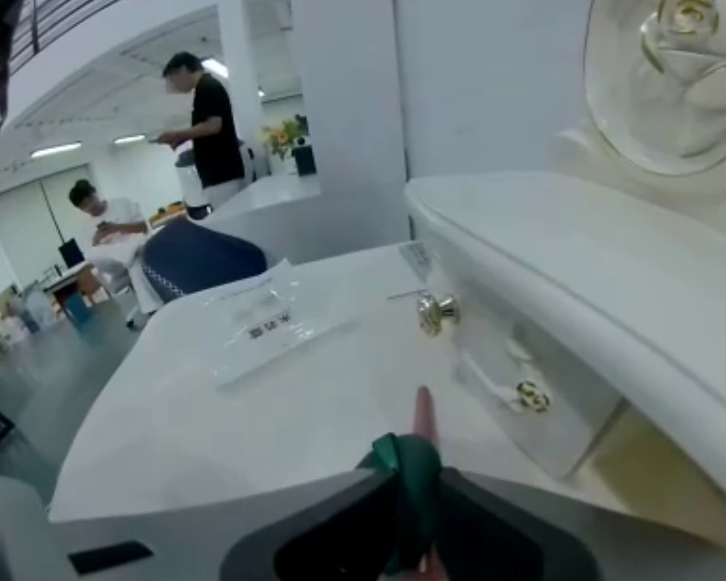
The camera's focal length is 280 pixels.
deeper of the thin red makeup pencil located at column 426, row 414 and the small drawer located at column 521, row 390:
thin red makeup pencil
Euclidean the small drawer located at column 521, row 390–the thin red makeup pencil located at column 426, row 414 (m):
0.060
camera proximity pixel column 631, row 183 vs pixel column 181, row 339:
pixel column 631, row 183
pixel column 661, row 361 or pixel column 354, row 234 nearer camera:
pixel column 661, row 361
